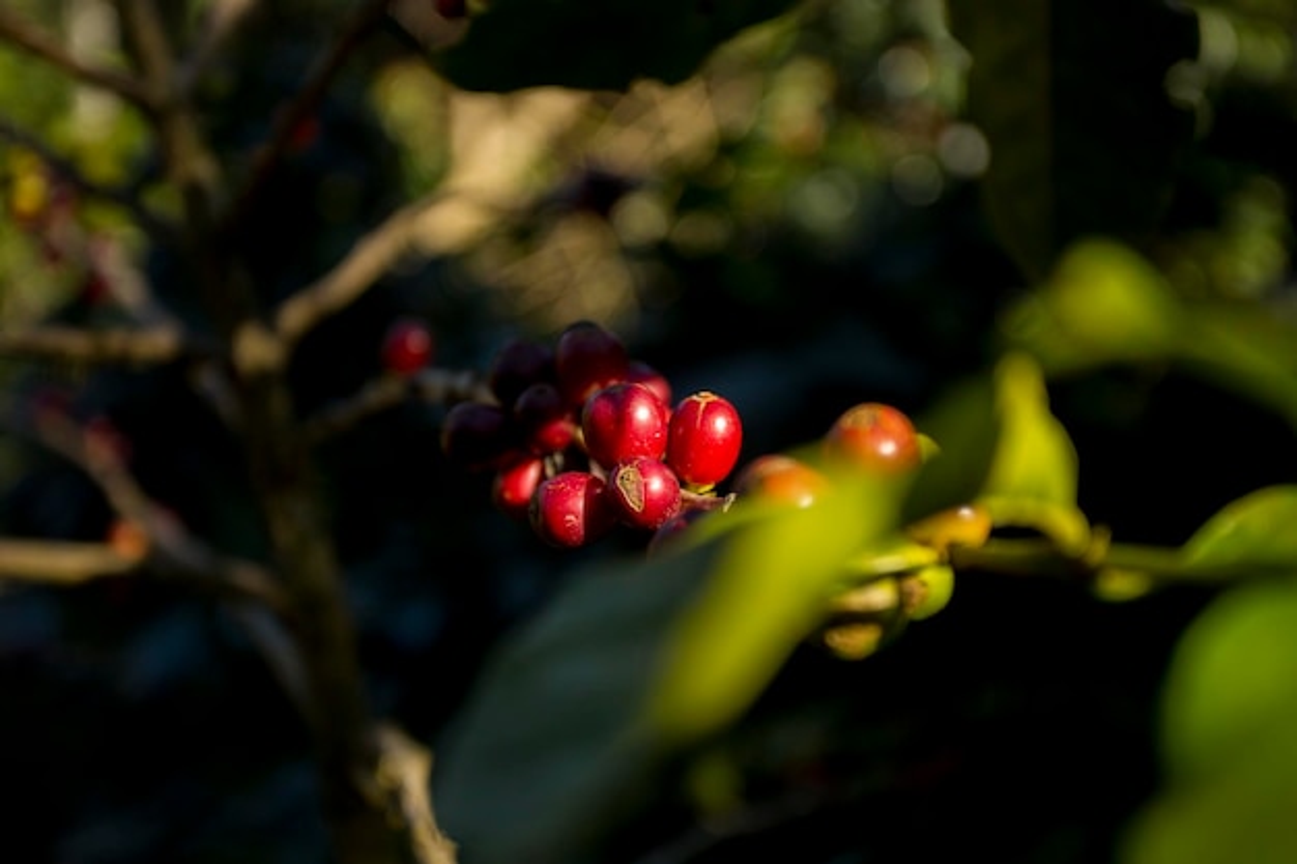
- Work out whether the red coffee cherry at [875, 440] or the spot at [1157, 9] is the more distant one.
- Of the red coffee cherry at [875, 440] and the spot at [1157, 9], the more remote from the camera is the spot at [1157, 9].
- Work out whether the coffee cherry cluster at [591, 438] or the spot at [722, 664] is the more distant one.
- Of the coffee cherry cluster at [591, 438] and the spot at [722, 664], the more remote from the camera is the coffee cherry cluster at [591, 438].
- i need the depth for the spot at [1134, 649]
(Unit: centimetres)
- The spot at [1134, 649] appears at a camera distance of 45cm.
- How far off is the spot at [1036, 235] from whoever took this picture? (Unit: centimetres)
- The spot at [1036, 235] appears at a camera distance of 48cm.
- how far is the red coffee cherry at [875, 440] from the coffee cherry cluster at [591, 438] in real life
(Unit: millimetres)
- The distance from the coffee cherry cluster at [591, 438] to the red coffee cherry at [875, 440] is 58mm.
